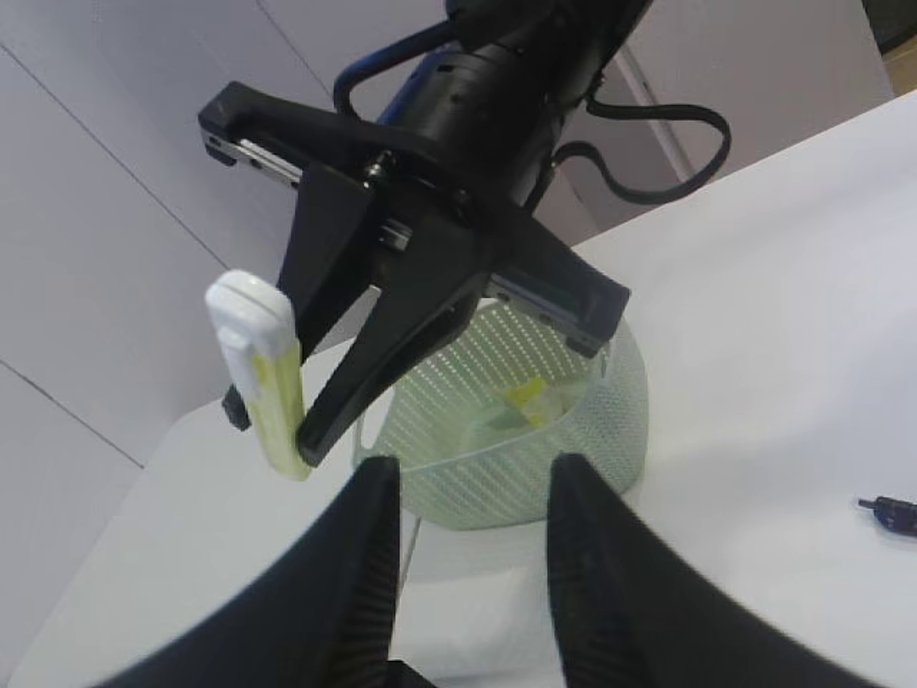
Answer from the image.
[request] What depth does the camera see the basket at pixel x=492, y=486 at? Use a full sentence.
[reply] The z-distance from the camera to the basket at pixel x=492, y=486 is 459 millimeters.
[request] In which direction and by how much should the end effector translate sideways to align with the basket at pixel x=492, y=486? Use a full sentence.
[reply] The arm's lateral step to align the jaws with the basket at pixel x=492, y=486 is 17 millimeters to the right.
